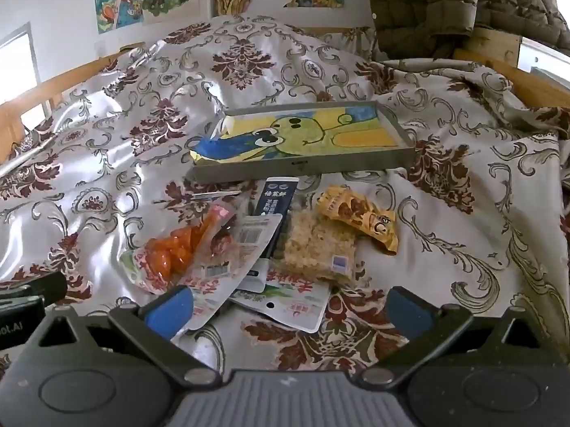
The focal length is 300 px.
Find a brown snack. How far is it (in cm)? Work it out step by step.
Pixel: (339, 203)
Edges: (323, 193), (395, 234)
Apparent size = sqrt((395 - 323)**2 + (234 - 193)**2) = 83 px
True size ~ 9.9 cm
Depth = focal length * true size / apparent size = 300 * 9.9 / 83 = 35.8 cm
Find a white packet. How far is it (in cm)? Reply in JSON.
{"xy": [296, 301], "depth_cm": 28.8}
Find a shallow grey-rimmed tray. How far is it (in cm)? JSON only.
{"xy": [207, 172], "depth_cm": 46.5}
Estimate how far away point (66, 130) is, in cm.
56.0
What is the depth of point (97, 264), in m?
0.314
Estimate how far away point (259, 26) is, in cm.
78.7
